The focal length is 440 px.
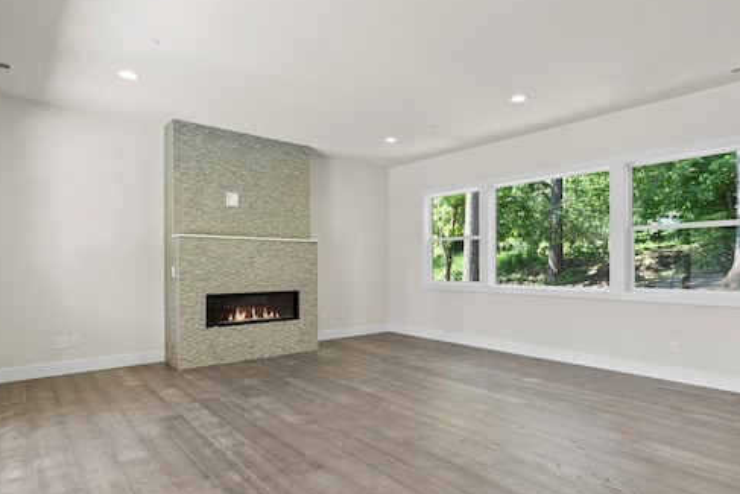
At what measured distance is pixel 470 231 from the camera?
6.43 m

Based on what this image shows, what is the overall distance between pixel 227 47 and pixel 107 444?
112 inches

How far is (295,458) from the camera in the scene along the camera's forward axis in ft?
8.64

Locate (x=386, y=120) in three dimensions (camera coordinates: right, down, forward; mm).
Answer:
(213, -1425, 5102)

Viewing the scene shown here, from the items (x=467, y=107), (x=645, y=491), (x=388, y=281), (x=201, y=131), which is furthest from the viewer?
(x=388, y=281)

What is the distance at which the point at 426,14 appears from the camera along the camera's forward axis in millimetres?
2878

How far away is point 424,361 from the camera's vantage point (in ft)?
16.9

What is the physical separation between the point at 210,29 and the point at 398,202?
182 inches

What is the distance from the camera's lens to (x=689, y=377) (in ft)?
12.7

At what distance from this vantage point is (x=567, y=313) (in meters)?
4.94

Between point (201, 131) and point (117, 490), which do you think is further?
point (201, 131)

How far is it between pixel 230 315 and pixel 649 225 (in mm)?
4850

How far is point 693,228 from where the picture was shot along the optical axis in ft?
13.2

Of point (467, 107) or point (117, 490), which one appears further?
point (467, 107)

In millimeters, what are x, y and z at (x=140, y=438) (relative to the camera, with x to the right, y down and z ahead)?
(-1503, 1275, 3057)

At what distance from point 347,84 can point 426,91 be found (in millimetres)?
737

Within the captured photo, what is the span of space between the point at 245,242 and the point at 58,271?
6.08 ft

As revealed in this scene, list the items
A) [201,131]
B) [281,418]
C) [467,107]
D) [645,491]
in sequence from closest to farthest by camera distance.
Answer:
[645,491], [281,418], [467,107], [201,131]

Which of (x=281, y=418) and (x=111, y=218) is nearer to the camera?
(x=281, y=418)

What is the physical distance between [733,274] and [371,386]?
3509 millimetres

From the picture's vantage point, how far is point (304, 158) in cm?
629

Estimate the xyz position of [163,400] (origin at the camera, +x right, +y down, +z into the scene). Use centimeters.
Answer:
(-173, 131, 390)

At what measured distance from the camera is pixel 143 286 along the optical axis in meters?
5.43
